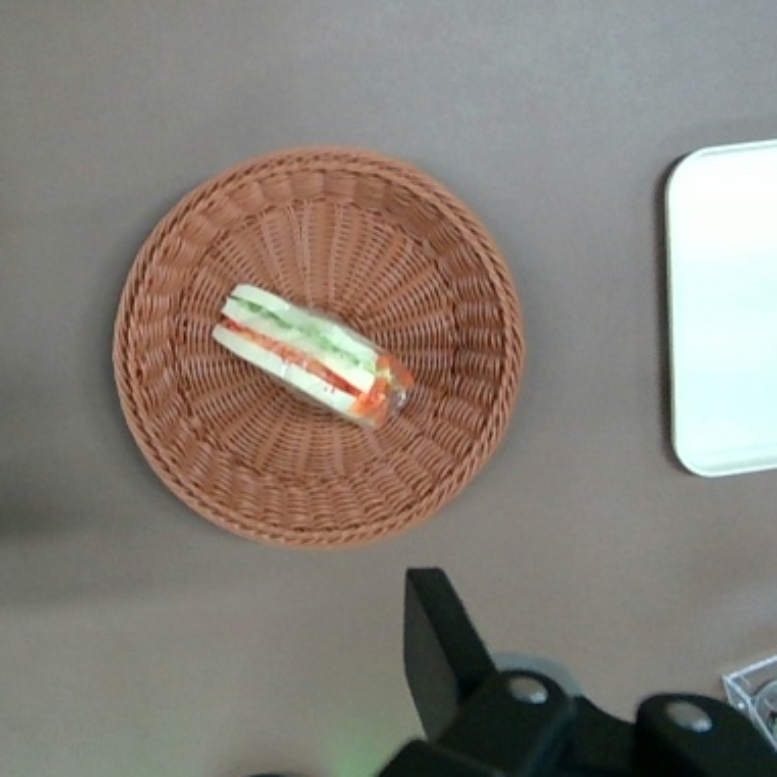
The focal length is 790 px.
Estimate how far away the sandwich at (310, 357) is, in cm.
53.0
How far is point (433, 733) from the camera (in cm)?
12.6
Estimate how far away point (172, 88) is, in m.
0.583
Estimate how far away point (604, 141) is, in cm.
60.3
